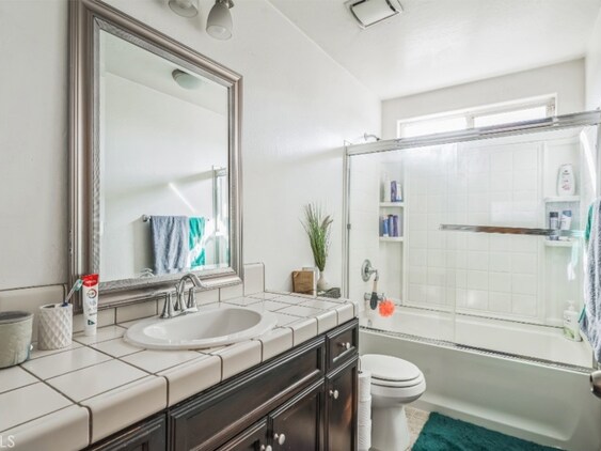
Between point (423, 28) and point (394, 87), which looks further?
point (394, 87)

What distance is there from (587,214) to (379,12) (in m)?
1.72

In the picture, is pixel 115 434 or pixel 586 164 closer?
pixel 115 434

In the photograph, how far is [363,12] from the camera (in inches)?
75.1

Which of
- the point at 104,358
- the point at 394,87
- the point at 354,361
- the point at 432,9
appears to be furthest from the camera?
the point at 394,87

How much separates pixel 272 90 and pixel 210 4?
1.70 ft

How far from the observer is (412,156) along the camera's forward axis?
266cm

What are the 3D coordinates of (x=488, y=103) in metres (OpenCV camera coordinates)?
(1.63, -1.06, 2.83)

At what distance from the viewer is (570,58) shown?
8.13ft

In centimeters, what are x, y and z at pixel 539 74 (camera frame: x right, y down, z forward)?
(192, -121, 263)

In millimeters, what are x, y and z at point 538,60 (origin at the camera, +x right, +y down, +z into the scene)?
(1820, -1261, 2507)

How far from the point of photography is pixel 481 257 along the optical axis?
2548 millimetres

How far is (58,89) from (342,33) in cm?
175

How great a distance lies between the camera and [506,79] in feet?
9.03

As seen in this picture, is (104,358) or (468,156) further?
(468,156)

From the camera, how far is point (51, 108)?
0.98m

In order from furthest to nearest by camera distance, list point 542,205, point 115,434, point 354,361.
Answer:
point 542,205 > point 354,361 > point 115,434

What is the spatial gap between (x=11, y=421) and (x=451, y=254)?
2.67 metres

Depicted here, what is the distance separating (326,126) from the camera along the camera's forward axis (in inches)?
94.4

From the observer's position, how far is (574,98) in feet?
8.26

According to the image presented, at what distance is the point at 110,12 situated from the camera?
3.64 ft

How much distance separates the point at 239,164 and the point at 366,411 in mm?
1412

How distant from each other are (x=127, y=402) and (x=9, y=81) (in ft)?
3.02
